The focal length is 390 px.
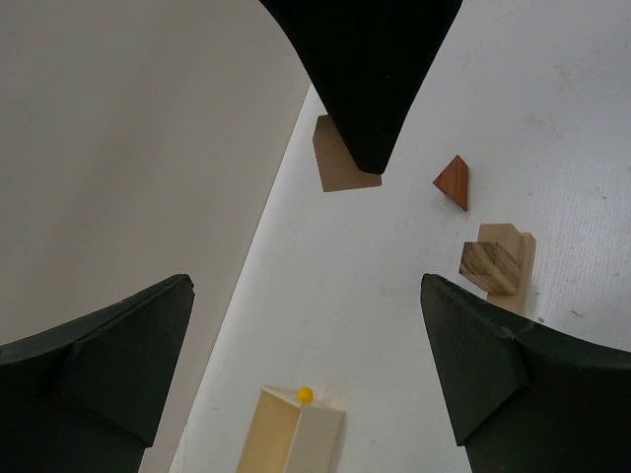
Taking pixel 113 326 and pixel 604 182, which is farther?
pixel 604 182

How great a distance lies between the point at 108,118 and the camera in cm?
52.7

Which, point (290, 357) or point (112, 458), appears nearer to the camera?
point (112, 458)

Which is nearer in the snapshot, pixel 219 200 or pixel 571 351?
pixel 571 351

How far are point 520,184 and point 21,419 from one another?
0.441 metres

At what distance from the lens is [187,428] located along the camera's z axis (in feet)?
2.084

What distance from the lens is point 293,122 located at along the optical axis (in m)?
0.749

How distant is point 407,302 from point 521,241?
0.459 feet

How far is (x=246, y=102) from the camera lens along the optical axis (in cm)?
67.5

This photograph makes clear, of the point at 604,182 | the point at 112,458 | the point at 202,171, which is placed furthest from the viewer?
the point at 202,171

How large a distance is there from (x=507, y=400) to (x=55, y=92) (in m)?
0.590

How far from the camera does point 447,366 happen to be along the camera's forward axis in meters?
0.122

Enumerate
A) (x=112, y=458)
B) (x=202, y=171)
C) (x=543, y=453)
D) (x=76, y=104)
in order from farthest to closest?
1. (x=202, y=171)
2. (x=76, y=104)
3. (x=112, y=458)
4. (x=543, y=453)

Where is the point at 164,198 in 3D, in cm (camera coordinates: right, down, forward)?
(-23.5, -6.6, 58.7)

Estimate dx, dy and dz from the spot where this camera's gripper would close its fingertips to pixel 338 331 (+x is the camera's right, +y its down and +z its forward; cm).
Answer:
(3.2, 10.0, 35.0)

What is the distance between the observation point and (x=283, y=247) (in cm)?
64.4

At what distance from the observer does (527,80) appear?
1.469 feet

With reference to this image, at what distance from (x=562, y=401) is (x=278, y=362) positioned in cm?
51.8

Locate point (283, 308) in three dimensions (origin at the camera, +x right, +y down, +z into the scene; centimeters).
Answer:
(-5.3, 10.2, 58.7)

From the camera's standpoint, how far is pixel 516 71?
1.520 ft

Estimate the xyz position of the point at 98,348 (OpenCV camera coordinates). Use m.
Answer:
(-0.051, 0.025, 0.089)

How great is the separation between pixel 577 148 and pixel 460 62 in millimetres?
225

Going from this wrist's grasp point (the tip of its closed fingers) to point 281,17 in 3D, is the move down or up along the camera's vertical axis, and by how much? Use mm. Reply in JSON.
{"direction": "up", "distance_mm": 98}

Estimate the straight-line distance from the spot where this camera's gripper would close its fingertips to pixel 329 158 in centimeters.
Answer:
7.8

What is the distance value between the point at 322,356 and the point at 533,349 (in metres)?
0.445

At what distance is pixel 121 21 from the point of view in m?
0.528

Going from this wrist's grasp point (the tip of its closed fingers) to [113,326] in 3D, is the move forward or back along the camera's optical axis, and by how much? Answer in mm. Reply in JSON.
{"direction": "back", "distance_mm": 53}
